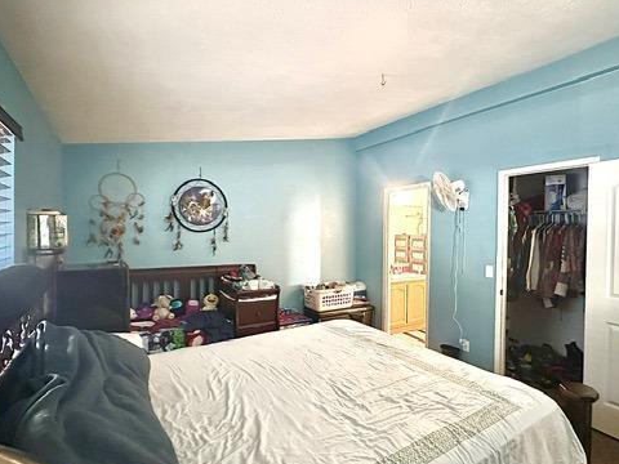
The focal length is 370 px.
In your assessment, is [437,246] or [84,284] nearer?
[84,284]

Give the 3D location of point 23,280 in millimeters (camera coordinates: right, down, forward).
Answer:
(-402, 69, 569)

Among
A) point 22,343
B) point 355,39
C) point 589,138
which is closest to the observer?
point 22,343

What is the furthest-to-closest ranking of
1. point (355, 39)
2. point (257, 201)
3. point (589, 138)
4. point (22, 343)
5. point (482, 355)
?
point (257, 201), point (482, 355), point (589, 138), point (355, 39), point (22, 343)

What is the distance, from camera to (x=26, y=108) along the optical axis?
2.29m

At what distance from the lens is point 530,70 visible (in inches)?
103

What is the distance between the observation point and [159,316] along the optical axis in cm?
369

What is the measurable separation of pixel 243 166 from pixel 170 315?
1.77 metres

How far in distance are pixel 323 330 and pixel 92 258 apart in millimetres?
2637

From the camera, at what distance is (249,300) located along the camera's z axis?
12.1 ft

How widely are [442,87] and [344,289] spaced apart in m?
2.47

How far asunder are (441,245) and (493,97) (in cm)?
142

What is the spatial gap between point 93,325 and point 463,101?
3.35 metres

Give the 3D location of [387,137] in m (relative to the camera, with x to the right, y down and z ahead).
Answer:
(0.91, -1.08, 4.16)

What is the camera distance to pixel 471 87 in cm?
294

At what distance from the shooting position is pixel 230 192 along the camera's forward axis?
430 cm

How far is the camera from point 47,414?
36.5 inches

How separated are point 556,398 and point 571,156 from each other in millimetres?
1661

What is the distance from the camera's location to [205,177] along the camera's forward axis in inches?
166

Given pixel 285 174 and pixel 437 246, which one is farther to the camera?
pixel 285 174

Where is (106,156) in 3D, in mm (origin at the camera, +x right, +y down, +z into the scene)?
(-2001, -753, 3923)

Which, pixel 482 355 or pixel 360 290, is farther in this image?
pixel 360 290

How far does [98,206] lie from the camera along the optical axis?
3911 millimetres
